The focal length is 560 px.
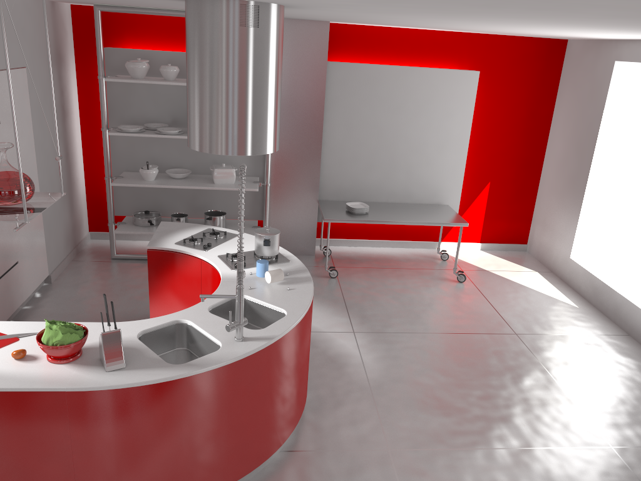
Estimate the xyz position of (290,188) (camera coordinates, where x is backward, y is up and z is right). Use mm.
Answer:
(-6295, 593, -344)

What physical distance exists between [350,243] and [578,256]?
2.62m

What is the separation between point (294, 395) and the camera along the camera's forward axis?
133 inches

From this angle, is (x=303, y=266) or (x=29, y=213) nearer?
(x=29, y=213)

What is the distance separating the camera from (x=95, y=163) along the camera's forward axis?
6.37 m

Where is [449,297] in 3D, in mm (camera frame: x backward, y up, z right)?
(-5721, -590, 1326)

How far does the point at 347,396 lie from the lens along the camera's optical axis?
158 inches

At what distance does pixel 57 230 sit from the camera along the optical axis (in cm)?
562

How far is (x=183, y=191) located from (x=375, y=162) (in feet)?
7.26

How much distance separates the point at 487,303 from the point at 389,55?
2939 mm

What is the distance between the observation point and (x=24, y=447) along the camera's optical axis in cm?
255

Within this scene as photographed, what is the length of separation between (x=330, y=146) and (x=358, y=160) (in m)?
0.36

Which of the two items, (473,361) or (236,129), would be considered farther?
(473,361)

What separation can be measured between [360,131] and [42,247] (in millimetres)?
3478

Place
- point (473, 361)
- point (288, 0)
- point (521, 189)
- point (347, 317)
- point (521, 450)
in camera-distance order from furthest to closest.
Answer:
point (521, 189), point (347, 317), point (473, 361), point (521, 450), point (288, 0)

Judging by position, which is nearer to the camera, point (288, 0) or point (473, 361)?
point (288, 0)

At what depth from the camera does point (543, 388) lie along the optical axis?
426 cm

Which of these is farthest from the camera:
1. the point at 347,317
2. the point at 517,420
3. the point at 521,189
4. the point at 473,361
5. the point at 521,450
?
the point at 521,189

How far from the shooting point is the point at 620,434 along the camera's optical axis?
12.4 feet

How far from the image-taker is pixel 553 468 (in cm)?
344

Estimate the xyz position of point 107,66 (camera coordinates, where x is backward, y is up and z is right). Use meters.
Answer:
(-5.75, 1.81, -2.20)

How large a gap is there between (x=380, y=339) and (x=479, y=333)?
94 cm

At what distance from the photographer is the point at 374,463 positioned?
11.1 feet
